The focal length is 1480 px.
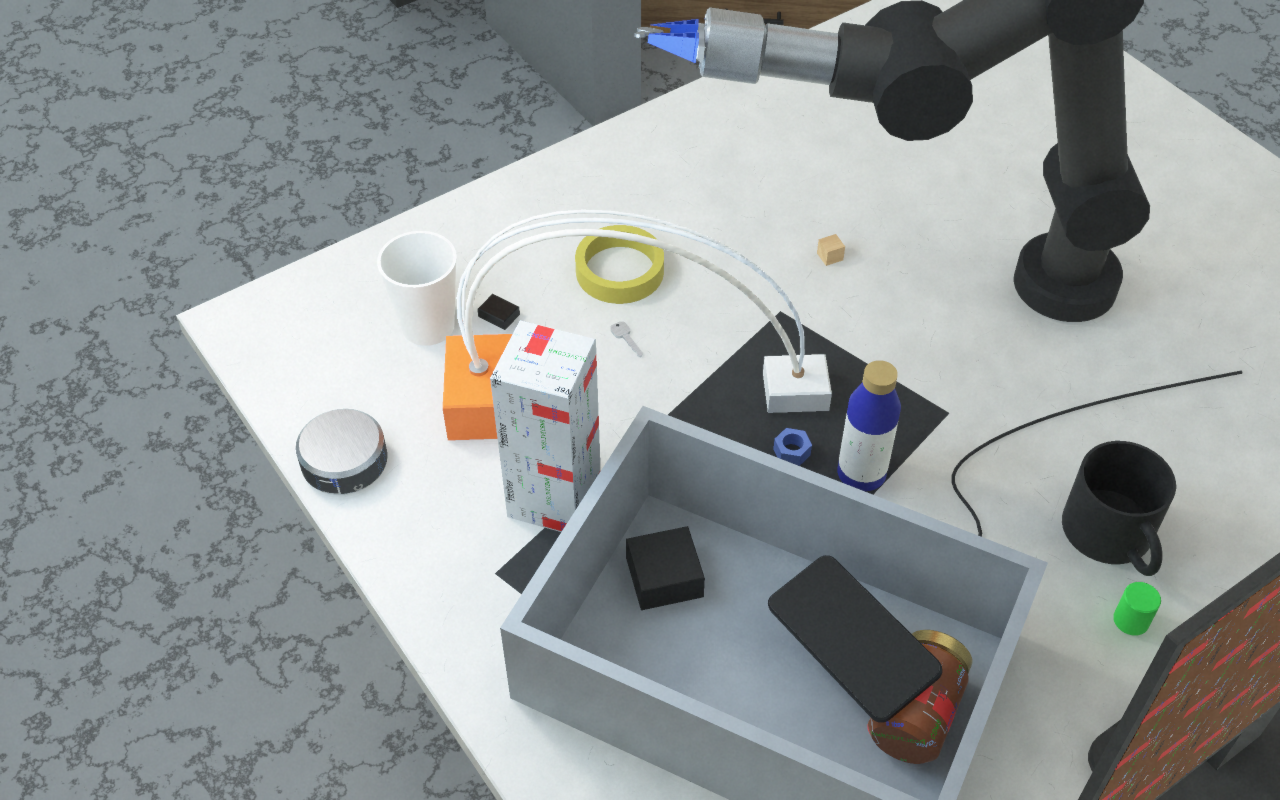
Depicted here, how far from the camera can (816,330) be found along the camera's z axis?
1572 mm

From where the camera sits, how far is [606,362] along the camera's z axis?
60.77 inches

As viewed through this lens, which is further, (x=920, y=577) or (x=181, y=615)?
(x=181, y=615)

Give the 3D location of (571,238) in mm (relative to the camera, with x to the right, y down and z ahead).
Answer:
(-77, -181, 1659)

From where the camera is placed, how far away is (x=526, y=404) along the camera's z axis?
1.271 metres

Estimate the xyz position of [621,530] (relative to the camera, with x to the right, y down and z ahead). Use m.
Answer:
(-0.017, 0.122, 1.389)

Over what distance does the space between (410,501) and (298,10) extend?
6.665 feet

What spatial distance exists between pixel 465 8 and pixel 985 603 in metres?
2.228

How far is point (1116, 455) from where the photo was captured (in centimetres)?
139.2

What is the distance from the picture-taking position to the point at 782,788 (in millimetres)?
1177

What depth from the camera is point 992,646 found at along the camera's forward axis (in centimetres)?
132.7

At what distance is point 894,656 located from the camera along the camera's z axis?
123.9 cm

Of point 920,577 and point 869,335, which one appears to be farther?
point 869,335

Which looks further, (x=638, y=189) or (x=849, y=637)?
(x=638, y=189)

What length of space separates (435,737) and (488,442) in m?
0.769

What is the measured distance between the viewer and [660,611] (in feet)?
4.430

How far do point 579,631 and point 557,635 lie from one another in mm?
27
